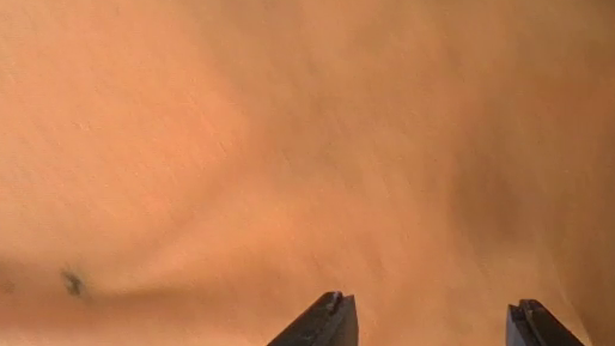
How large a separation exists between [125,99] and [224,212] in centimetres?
3.5

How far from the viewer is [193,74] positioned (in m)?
0.180

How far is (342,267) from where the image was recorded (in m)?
0.185

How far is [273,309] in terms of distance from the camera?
0.669 ft

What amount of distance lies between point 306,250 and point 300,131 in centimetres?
3.2

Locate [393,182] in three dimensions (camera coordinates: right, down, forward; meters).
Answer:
(0.019, 0.002, 0.168)

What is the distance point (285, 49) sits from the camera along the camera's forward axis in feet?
0.538

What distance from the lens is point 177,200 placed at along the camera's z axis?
20.2 cm

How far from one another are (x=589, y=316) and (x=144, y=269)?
4.89 inches

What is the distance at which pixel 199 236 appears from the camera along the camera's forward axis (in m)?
0.205

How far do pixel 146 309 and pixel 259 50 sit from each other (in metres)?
0.095

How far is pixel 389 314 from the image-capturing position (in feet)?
0.595

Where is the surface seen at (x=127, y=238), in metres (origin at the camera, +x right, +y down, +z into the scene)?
(-0.048, 0.018, 0.219)

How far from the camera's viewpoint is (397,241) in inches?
6.80

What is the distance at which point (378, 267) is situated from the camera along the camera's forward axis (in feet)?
0.586

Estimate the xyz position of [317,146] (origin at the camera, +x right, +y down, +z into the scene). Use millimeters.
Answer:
(3, -6, 173)

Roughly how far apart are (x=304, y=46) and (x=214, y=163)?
0.043 m
